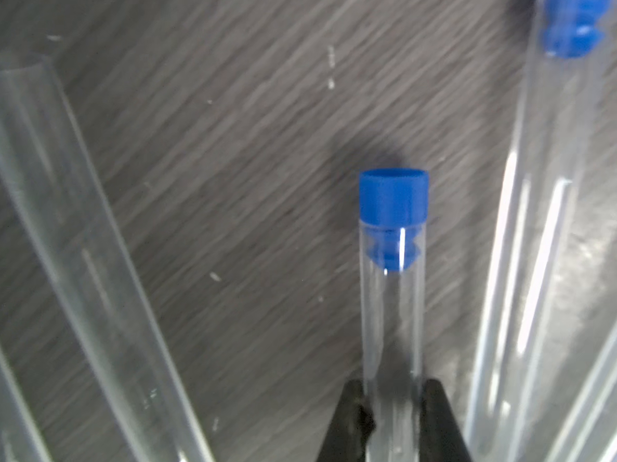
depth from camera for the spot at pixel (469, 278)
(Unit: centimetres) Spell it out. nine centimetres
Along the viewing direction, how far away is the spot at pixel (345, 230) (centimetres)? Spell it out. nine centimetres
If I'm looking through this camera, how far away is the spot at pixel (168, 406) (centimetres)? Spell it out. eleven centimetres
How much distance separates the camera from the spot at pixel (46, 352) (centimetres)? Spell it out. eleven centimetres
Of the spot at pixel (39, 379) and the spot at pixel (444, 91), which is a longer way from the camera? the spot at pixel (39, 379)
